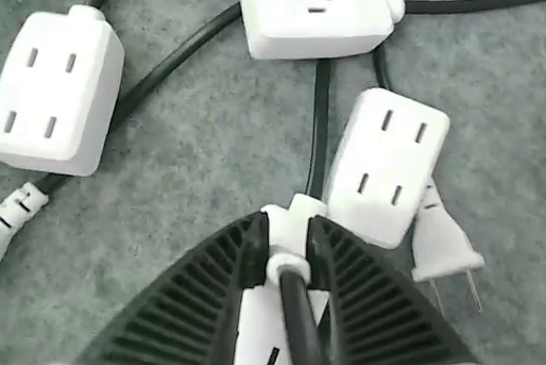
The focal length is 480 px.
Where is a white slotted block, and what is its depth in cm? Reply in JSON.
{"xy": [269, 359], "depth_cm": 14.1}
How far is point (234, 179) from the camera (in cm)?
17.2
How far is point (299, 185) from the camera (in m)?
0.17
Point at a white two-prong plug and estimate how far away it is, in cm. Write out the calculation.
Pixel: (443, 252)
Edge pixels: (412, 272), (467, 237)
Span in pixels = √((467 − 412)² + (272 − 237)²) = 65 px
True span ≈ 2.2 cm
Distance from the camera = focal length × true span / span in pixels = 480 × 2.2 / 65 = 16.2 cm
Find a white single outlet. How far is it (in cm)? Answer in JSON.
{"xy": [316, 5], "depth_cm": 16.2}
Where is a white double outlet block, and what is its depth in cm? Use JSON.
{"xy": [387, 163], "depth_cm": 15.7}
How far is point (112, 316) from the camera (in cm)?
15.9
